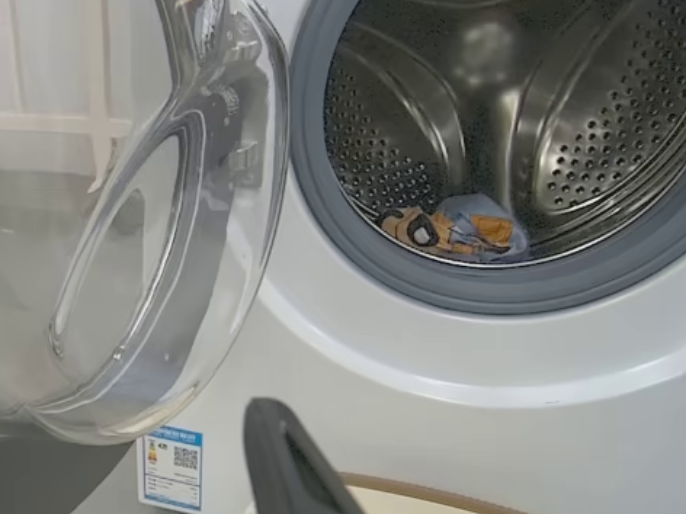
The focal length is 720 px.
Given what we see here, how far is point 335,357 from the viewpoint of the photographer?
612 millimetres

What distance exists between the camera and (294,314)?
607mm

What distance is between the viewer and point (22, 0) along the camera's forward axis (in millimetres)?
259

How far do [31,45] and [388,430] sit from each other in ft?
1.524

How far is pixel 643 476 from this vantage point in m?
0.624

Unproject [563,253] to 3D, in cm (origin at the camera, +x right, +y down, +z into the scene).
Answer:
(16.1, 0.0, 61.7)

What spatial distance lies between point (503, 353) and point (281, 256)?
0.188 metres

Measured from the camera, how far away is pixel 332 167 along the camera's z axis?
0.561 m

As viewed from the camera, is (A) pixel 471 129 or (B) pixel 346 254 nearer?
(B) pixel 346 254

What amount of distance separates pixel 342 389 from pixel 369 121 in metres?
0.315

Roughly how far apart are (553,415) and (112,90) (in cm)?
44.5

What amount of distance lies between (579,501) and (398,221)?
0.937ft

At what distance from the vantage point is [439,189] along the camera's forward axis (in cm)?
80.7

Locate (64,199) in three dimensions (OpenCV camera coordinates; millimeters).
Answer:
(-113, -24, 282)

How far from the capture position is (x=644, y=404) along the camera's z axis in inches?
23.67

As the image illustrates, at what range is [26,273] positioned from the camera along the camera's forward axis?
26.5cm

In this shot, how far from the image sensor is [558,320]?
603 millimetres

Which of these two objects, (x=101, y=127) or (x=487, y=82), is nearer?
(x=101, y=127)

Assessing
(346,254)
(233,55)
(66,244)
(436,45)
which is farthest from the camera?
(436,45)

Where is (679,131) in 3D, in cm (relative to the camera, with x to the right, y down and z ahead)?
(22.9, -8.7, 59.6)

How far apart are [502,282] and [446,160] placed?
0.265m

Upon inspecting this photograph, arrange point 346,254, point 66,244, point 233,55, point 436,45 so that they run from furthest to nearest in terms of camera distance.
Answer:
point 436,45 → point 346,254 → point 233,55 → point 66,244

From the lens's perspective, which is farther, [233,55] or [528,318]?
[528,318]
